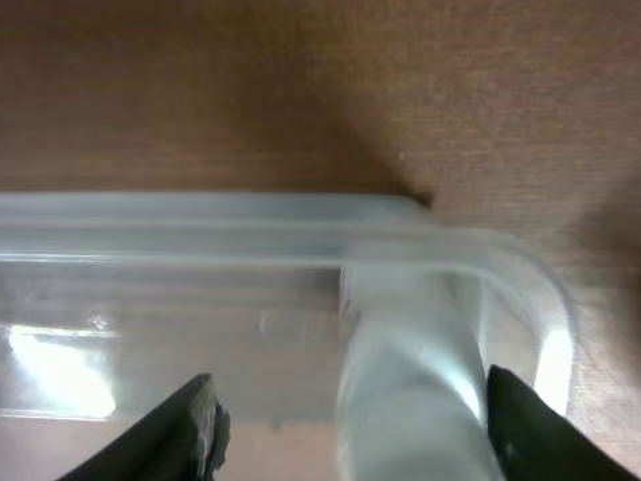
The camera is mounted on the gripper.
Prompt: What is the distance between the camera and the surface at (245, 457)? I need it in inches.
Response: 8.7 inches

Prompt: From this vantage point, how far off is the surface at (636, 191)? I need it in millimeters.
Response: 167 millimeters

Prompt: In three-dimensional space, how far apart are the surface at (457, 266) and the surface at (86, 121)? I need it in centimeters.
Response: 16.5 centimeters

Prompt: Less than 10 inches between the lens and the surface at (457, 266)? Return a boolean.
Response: True

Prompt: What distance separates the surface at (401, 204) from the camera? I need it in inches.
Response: 7.0 inches

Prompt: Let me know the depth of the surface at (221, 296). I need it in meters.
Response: 0.197 meters

